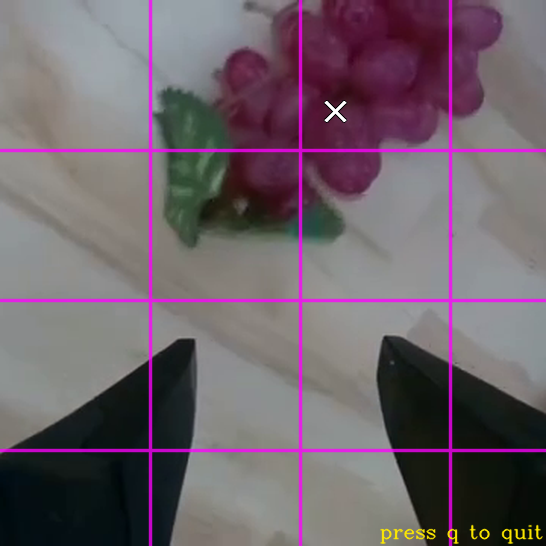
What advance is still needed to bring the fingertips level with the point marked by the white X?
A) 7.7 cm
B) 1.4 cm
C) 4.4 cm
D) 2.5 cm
A) 7.7 cm
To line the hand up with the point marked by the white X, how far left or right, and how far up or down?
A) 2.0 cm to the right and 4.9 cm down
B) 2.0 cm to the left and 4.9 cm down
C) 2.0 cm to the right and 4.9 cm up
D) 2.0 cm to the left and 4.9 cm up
C) 2.0 cm to the right and 4.9 cm up
